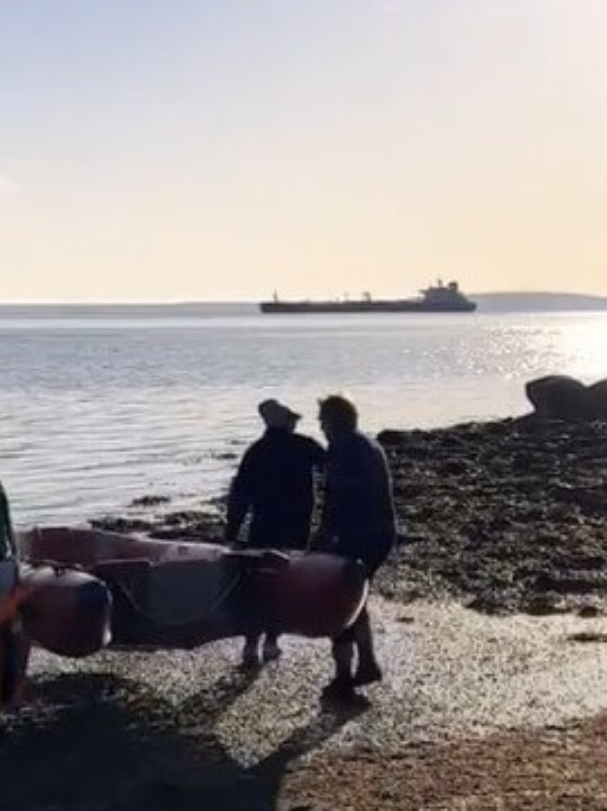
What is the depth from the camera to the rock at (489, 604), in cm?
1345.3
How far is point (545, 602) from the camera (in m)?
13.328
